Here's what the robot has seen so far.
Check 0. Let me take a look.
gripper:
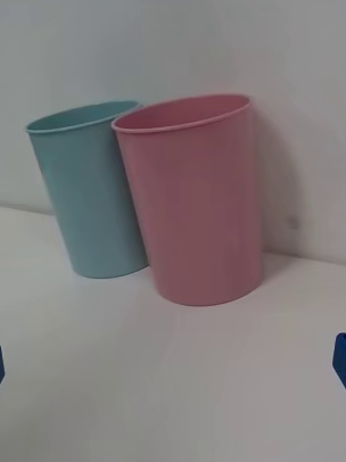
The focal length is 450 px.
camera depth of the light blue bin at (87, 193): 58.4 cm
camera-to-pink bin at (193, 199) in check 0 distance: 48.3 cm
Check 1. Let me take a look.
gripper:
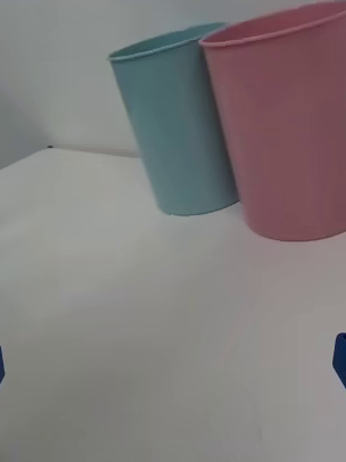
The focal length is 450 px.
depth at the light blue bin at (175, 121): 54.7 cm
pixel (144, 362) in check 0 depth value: 47.0 cm
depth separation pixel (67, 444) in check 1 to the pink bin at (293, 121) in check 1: 8.8 cm
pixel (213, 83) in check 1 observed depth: 47.4 cm
